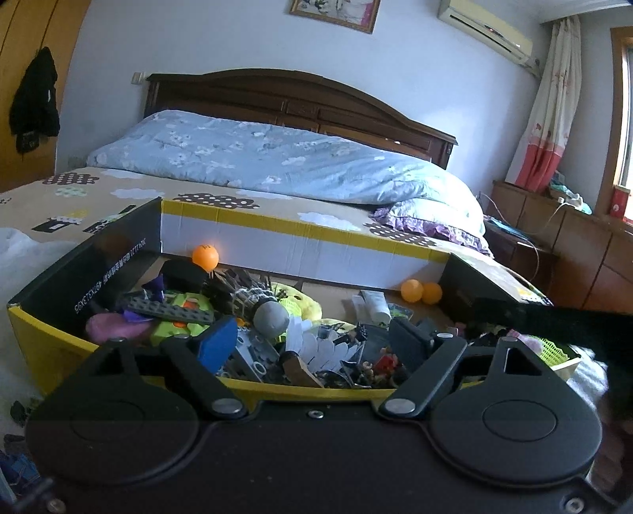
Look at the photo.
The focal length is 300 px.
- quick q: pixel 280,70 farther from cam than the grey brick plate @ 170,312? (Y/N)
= Y
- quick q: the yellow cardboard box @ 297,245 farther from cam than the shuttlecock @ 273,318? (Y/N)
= Y
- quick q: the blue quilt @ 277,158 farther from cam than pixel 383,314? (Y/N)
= Y
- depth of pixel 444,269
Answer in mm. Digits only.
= 495
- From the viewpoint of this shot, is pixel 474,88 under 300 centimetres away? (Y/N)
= Y
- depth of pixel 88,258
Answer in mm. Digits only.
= 208
